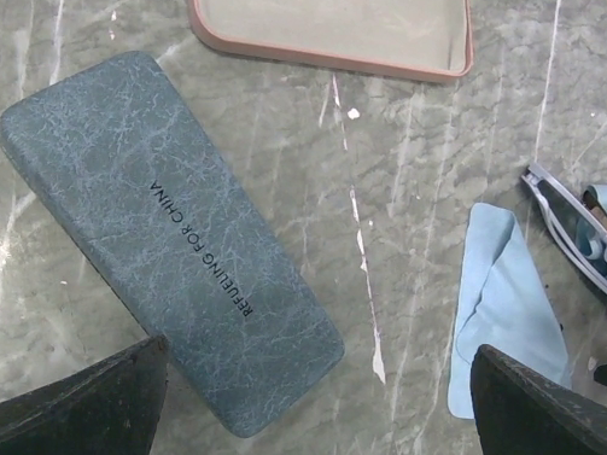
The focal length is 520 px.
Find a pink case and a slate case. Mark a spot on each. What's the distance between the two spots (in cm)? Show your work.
Pink case: at (380, 35), depth: about 29.6 cm
Slate case: at (115, 156), depth: about 20.1 cm
Difference across the image: about 14.5 cm
Depth difference = 29.6 - 20.1 = 9.5 cm
Distance = sqrt(difference across the image^2 + depth difference^2) = sqrt(14.5^2 + 9.5^2) = 17.3 cm
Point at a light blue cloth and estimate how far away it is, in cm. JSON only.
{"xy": [505, 319], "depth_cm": 33.2}
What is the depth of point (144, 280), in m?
0.205
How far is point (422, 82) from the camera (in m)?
0.312
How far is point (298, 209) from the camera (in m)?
0.274
